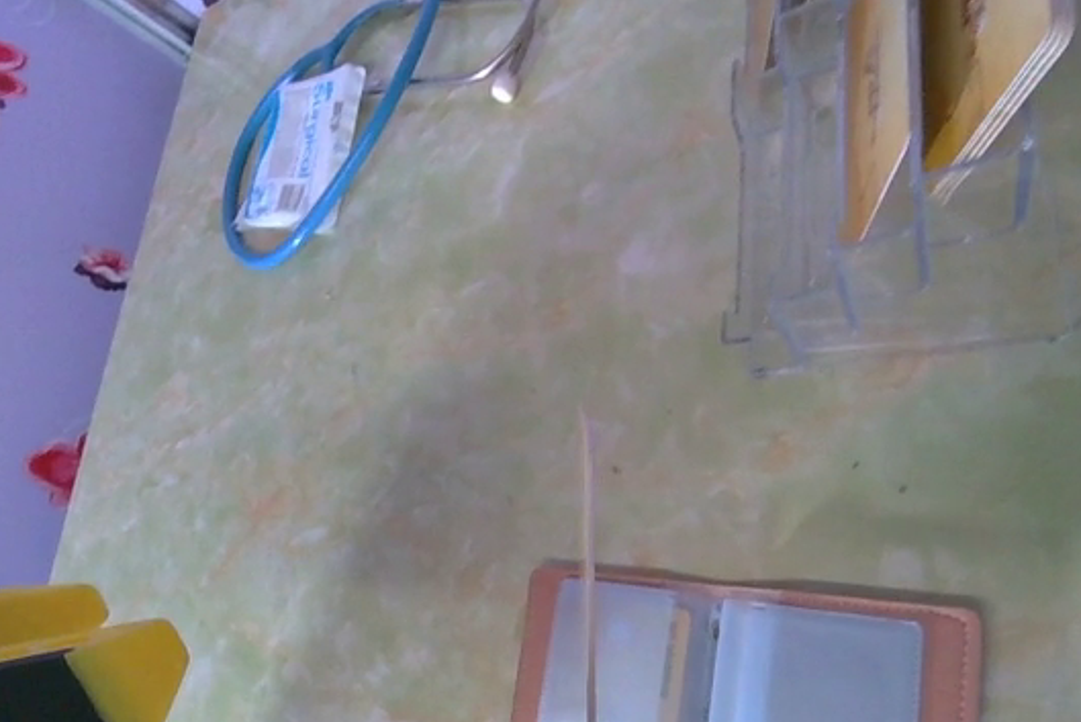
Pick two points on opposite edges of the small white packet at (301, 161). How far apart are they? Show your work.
Physical size ≈ 9.9 cm
Edge pixels: (278, 228), (333, 69)
Apparent size = √((333 - 278)² + (228 - 69)²) = 168 px
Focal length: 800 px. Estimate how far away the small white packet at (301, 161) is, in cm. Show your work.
Depth = focal length × physical size / apparent size = 800 × 9.9 / 168 = 47.1 cm
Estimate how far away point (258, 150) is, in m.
0.544
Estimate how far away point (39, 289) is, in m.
0.644
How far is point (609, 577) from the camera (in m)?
0.298
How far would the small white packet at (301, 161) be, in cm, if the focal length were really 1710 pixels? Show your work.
Depth = focal length × physical size / apparent size = 1710 × 9.9 / 168 = 100.8 cm
